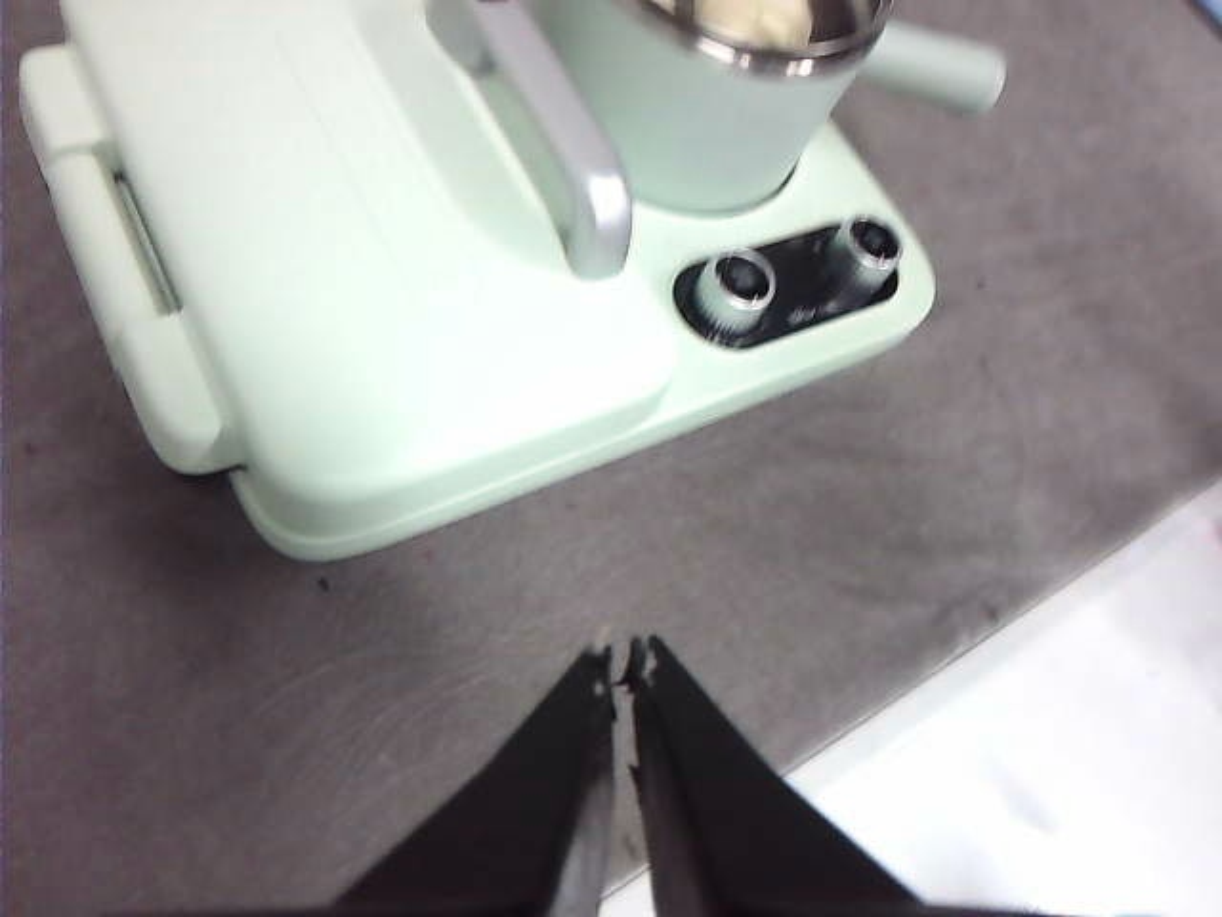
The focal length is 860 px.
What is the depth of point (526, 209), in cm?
34.5
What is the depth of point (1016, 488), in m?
0.485
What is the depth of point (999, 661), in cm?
43.0
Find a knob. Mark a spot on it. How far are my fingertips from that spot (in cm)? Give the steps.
Where the fingertips would meet: pixel (632, 667), depth ≈ 12.3 cm
Knob: pixel (736, 287), depth ≈ 38.6 cm
Forward = object depth − fingertip depth = 38.6 − 12.3 = 26.3 cm
Right of the fingertips ≈ 4.8 cm
Down from the fingertips ≈ -10.6 cm
Distance = √(forward² + right² + down²) = √(26.3² + 4.8² + (-10.6)²) = 28.8 cm
